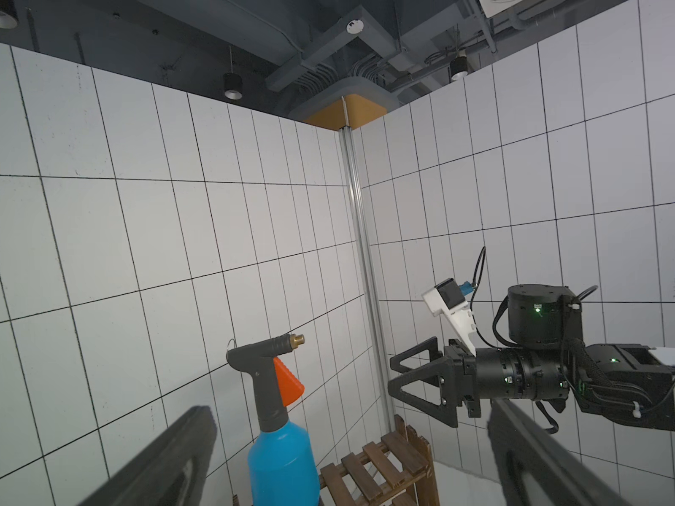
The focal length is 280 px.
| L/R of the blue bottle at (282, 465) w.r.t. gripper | left |
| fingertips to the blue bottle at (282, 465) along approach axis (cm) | 15 |
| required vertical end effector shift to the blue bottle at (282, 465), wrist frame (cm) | down: 31 |
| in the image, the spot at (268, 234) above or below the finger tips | above |
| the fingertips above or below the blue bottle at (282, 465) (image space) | above |
